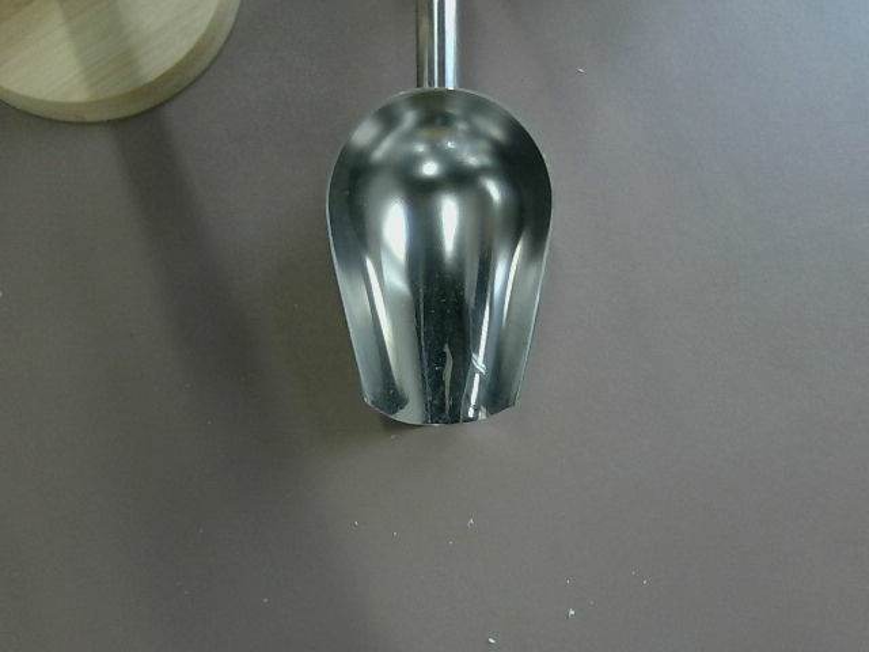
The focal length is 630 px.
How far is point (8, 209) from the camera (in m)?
0.300
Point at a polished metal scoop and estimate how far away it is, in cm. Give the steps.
Pixel: (437, 260)
Edge pixels: (327, 212), (550, 212)
Apparent size = 550 - 327 = 223 px
Physical size ≈ 9.5 cm
Depth = focal length * physical size / apparent size = 630 * 9.5 / 223 = 26.8 cm
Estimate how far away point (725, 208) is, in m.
0.313
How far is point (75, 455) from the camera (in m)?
0.293
